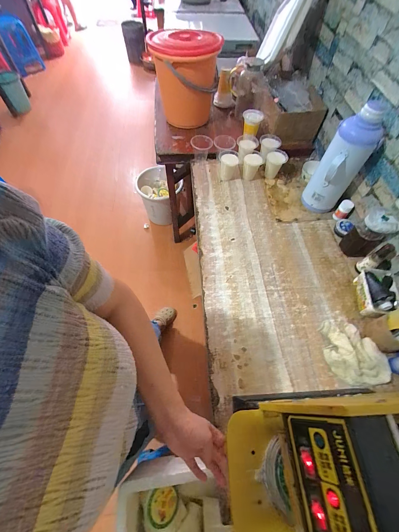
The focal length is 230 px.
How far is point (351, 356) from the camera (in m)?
0.606
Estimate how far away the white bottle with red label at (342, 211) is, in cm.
86.3
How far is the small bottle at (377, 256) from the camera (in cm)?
72.8
